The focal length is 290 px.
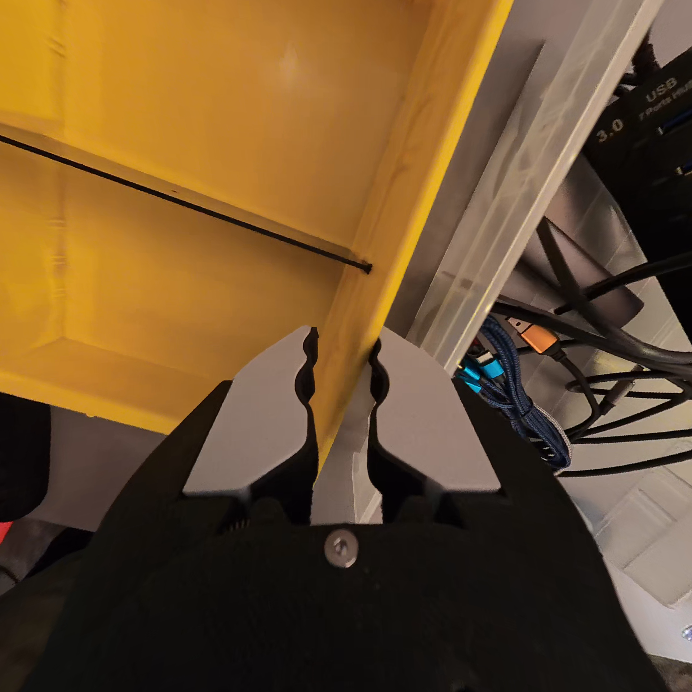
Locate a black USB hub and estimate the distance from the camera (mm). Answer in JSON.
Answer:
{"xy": [655, 112], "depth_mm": 140}

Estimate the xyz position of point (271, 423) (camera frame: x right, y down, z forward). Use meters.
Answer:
(-0.020, 0.021, 0.079)

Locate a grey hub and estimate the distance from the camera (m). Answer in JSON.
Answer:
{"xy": [599, 269], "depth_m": 0.190}

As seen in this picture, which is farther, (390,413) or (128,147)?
(128,147)

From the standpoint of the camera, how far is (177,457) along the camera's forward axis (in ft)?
0.230

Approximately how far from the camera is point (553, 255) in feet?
0.365

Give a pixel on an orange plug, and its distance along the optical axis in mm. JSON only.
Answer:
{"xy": [535, 335], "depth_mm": 174}

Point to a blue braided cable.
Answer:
(524,396)

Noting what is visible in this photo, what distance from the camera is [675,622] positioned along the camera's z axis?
36.0 centimetres

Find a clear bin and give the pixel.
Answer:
(498,232)

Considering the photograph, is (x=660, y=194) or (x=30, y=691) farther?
(x=660, y=194)

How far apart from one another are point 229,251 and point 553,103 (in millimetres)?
186

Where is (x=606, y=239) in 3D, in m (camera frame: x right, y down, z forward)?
(0.178, -0.072, 0.198)

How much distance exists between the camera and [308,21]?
15.6cm

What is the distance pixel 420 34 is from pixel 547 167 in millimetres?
125

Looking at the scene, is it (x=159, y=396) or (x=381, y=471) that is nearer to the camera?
(x=381, y=471)

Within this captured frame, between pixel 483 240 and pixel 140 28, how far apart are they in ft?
0.704

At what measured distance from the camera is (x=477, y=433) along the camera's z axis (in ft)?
0.249

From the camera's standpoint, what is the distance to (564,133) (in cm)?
9.8

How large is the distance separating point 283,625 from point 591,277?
24.3 cm

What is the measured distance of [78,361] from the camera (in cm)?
20.5

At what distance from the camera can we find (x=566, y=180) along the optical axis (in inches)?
7.26
